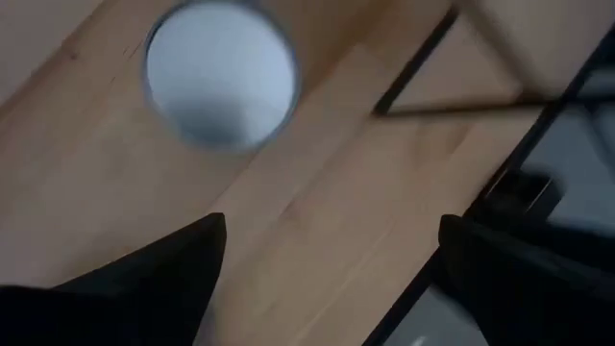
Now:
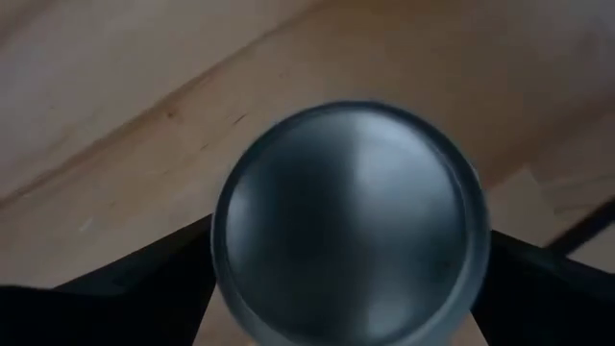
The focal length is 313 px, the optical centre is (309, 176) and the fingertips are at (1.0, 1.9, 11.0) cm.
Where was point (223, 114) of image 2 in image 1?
[119, 49]
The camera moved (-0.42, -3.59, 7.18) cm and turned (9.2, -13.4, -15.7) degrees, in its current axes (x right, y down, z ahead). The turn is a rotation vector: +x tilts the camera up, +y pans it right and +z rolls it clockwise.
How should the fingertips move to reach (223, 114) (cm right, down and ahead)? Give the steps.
In image 1: (119, 49)
Lens distortion: small, but there's too little parallax to triangulate reliably
Depth by eye ≈ 16.8 cm
Right of the camera = (x - centre x) × depth / focal length = (223 - 309) × 16.8 / 313 = -4.6 cm
Down from the camera = (y - centre y) × depth / focal length = (114 - 176) × 16.8 / 313 = -3.3 cm
Offset = (right, down, depth) - fingertips = (-4.6, -3.3, 16.8) - (1.0, 1.9, 11.0) = (-5.6, -5.2, 5.8) cm
Between the fingers? no
